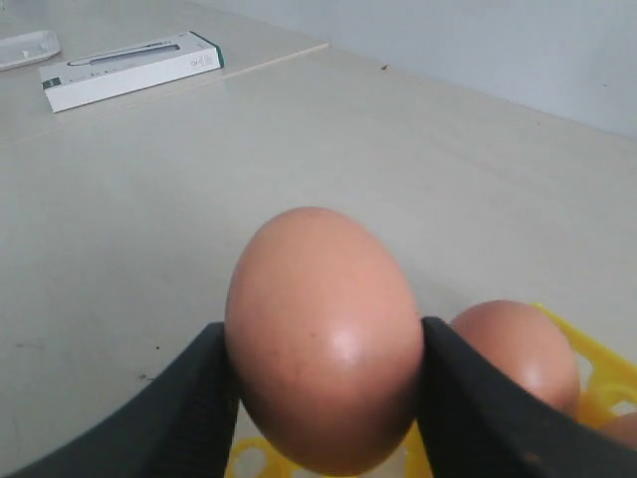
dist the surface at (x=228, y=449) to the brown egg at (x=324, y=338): 1.6 in
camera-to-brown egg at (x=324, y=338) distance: 3.6 in
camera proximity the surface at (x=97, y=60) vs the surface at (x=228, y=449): the surface at (x=228, y=449)
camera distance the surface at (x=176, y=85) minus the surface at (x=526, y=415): 19.3 in
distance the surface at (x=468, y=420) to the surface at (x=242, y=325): 1.7 in
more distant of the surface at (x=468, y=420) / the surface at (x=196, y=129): the surface at (x=196, y=129)
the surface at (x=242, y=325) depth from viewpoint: 3.8 in
